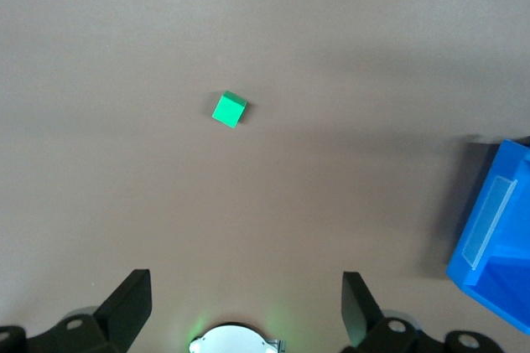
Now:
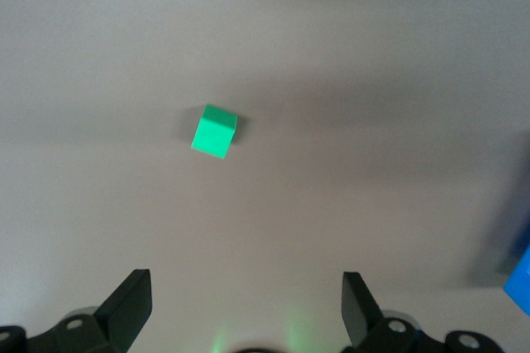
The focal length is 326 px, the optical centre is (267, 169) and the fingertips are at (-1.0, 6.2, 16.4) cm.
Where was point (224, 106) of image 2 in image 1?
[238, 93]
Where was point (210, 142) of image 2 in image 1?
[225, 114]
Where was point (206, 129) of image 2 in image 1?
[225, 104]
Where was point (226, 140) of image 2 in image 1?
[237, 114]
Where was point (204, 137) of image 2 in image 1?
[222, 110]
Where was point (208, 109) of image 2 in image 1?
[227, 92]
